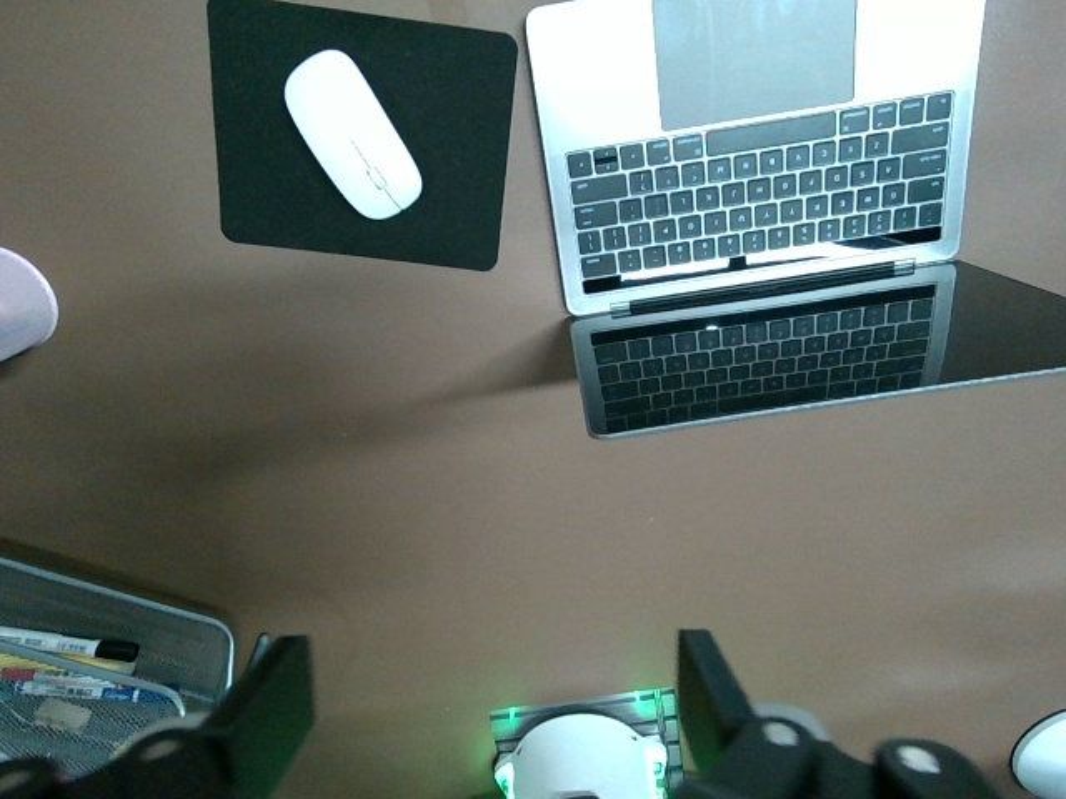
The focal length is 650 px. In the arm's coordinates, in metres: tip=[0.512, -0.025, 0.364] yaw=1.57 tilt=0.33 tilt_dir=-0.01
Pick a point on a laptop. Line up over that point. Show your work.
Laptop: at (760, 142)
Where the gripper would land: (524, 296)
Offset right in the picture ~ 0.169 m
Offset up in the picture ~ 0.108 m
Picture right, in the arm's axes = (cos(yaw), sin(yaw)) = (cos(1.57), sin(1.57)) = (0.001, 1.000)
Picture up, in the arm's axes = (-sin(yaw), cos(yaw)) = (-1.000, 0.001)
Move = offset right * picture right + offset up * picture up = 0.169 * (0.001, 1.000) + 0.108 * (-1.000, 0.001) = (-0.108, 0.169) m
Target = tip + move = (0.512, -0.025) + (-0.108, 0.169) = (0.404, 0.144) m
Distance to move = sqrt((-0.108)**2 + 0.169**2) = 0.201 m
Lined up before moving (within 0.02 m)? 0.201 >= 0.02, so no
